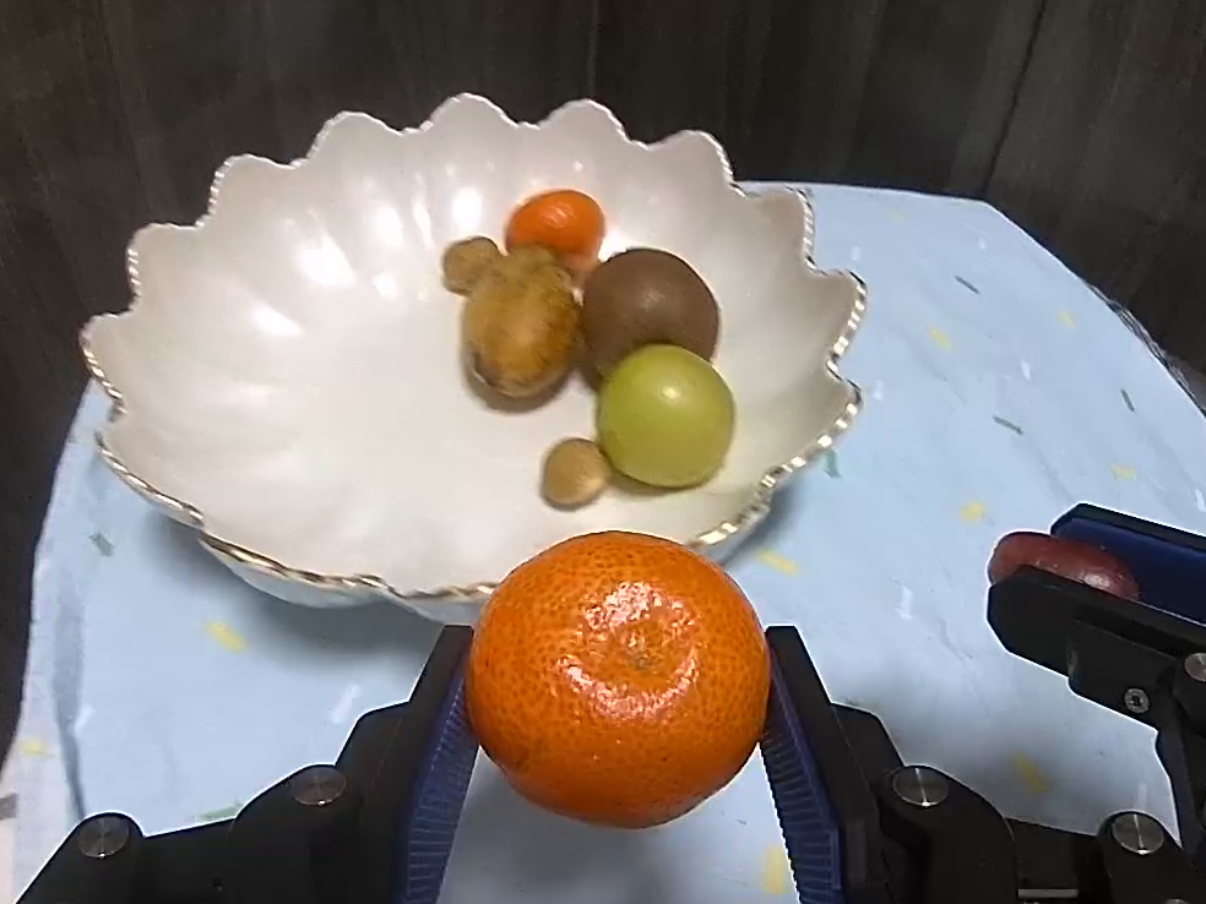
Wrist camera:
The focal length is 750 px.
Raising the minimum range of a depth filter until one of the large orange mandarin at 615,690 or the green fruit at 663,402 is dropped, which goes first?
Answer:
the large orange mandarin
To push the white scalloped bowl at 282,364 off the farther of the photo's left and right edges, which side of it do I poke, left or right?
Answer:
left
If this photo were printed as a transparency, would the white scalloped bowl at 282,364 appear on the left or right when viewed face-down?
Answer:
right
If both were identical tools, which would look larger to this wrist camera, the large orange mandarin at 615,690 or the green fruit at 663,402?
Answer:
the large orange mandarin
